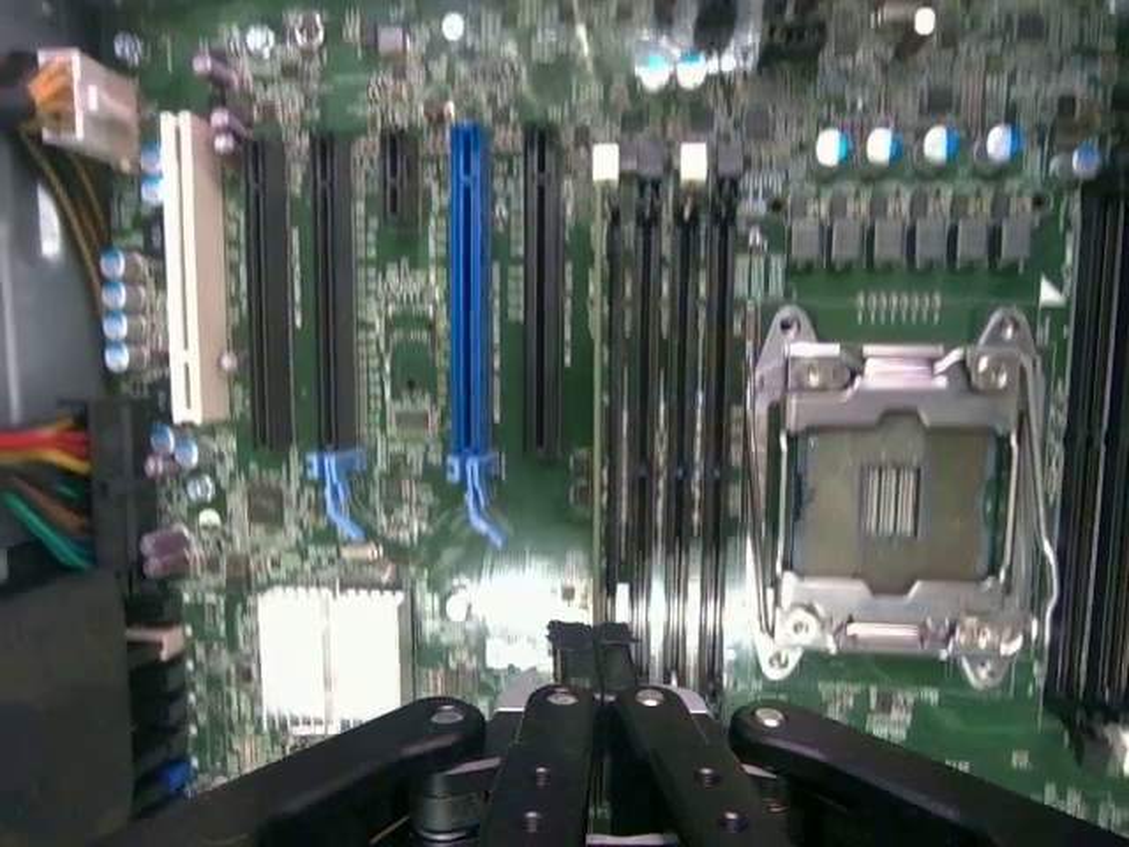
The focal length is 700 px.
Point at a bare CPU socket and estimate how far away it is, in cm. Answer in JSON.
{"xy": [891, 496], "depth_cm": 18.8}
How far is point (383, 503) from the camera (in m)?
0.209
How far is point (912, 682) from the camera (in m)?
0.194
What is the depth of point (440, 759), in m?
0.093
